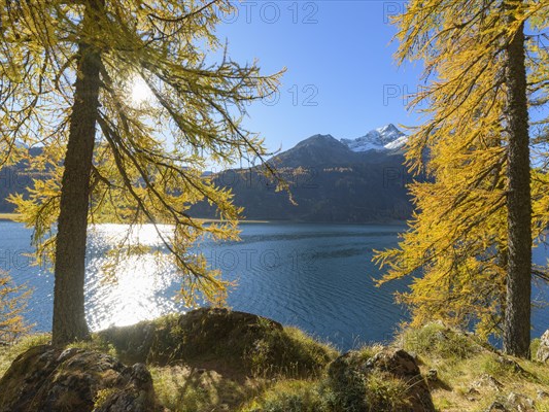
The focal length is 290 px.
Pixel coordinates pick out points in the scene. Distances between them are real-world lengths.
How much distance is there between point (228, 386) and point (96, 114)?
5865mm

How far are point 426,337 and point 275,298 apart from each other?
28.8 meters

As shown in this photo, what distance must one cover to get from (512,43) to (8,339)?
2682 centimetres

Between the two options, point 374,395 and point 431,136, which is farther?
point 431,136

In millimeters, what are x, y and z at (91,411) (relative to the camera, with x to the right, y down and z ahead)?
(-2008, 2254, 3243)

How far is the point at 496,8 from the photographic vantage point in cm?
589

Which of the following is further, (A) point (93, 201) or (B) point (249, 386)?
(A) point (93, 201)

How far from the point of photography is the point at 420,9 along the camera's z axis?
222 inches

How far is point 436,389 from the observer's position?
15.0ft

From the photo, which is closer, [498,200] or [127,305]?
[498,200]

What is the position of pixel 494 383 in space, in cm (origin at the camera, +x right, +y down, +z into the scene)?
(336, 271, 444)

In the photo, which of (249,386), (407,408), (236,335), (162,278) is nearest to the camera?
(407,408)

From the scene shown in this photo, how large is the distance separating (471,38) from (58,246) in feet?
31.2

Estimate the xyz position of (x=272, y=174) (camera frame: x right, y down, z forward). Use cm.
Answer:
(-4, -62, 586)

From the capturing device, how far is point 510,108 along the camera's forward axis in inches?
232

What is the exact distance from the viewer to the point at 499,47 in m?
5.86

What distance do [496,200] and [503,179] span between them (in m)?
2.14

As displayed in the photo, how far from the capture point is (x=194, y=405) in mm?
4326

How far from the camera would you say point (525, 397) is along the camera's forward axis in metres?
3.91

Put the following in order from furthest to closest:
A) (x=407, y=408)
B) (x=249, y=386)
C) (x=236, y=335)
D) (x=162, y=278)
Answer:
(x=162, y=278)
(x=236, y=335)
(x=249, y=386)
(x=407, y=408)

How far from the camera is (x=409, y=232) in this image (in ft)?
25.7

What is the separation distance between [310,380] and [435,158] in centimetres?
599

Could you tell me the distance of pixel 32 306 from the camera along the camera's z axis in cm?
2854
